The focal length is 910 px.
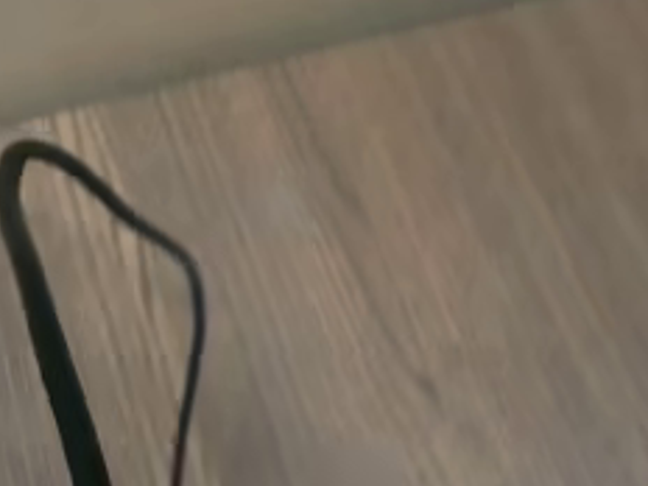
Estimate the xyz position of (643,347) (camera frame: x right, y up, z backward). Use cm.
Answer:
(16.7, -5.7, -52.3)

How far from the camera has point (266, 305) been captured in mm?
490

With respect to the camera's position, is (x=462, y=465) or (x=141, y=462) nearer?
(x=141, y=462)

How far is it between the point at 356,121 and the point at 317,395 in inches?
6.57

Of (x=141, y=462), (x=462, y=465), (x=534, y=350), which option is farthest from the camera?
(x=534, y=350)

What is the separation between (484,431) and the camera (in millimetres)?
485

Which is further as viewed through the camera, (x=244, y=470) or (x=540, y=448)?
(x=540, y=448)

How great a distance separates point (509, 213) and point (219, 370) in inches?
7.46

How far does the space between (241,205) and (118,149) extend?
0.253ft

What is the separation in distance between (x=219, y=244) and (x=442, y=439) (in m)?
0.16

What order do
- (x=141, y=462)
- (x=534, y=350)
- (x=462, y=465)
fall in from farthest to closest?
(x=534, y=350) > (x=462, y=465) > (x=141, y=462)

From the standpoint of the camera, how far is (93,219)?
0.49m

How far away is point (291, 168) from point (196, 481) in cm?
18.6

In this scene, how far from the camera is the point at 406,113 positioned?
558mm

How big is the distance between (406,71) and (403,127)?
0.04 m

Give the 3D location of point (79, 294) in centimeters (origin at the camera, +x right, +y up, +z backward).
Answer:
(-13.0, -2.7, -47.1)

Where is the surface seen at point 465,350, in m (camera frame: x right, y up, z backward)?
(0.072, -0.058, -0.502)

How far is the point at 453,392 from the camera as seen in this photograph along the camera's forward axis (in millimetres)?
490

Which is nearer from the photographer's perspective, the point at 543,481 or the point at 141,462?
the point at 141,462

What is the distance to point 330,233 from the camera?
515 mm

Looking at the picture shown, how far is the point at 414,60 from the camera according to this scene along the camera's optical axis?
57.4 centimetres

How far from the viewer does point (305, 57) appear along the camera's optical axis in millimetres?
561

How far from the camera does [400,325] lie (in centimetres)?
50.0
